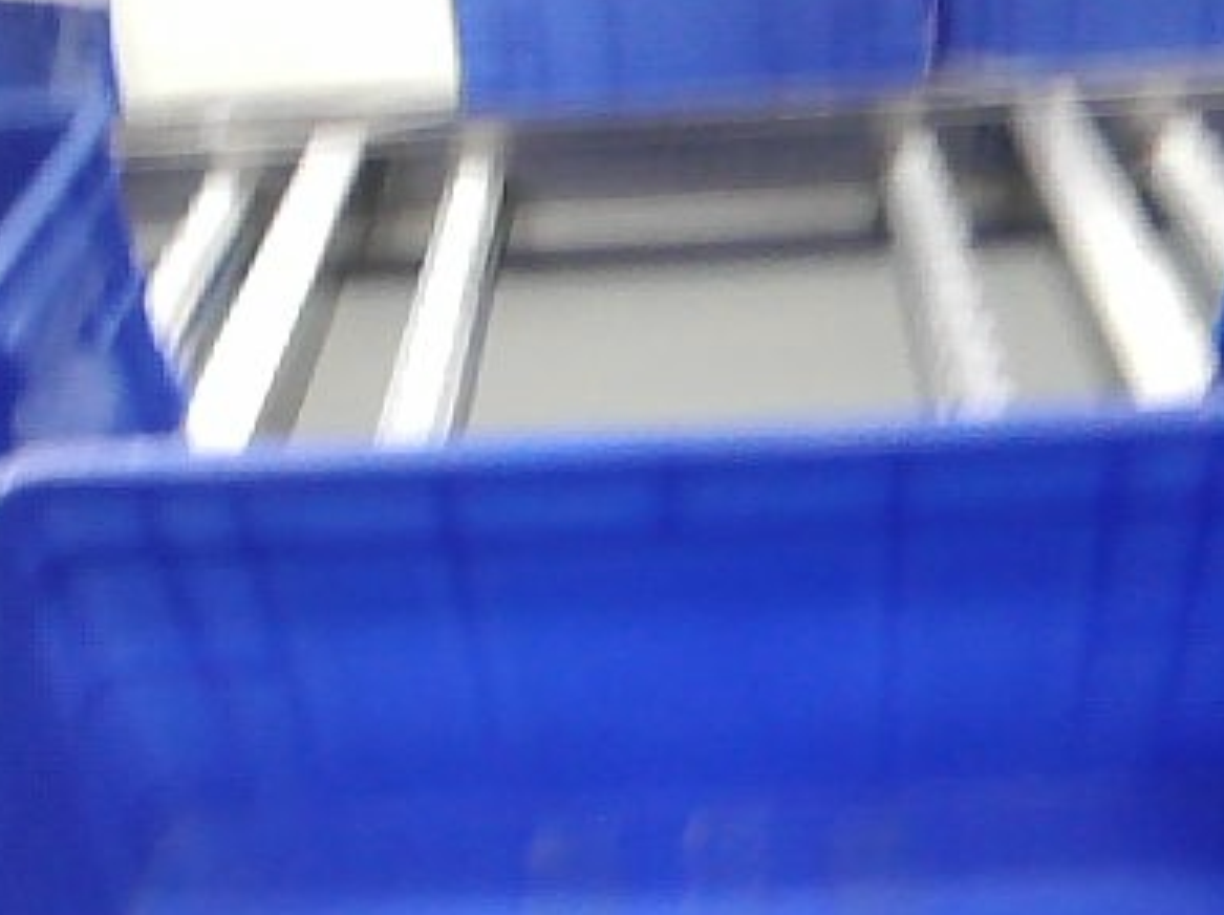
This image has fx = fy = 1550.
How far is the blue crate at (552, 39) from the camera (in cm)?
140.1
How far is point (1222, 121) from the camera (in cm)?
106.6
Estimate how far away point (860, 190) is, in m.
1.109
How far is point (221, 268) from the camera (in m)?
1.015
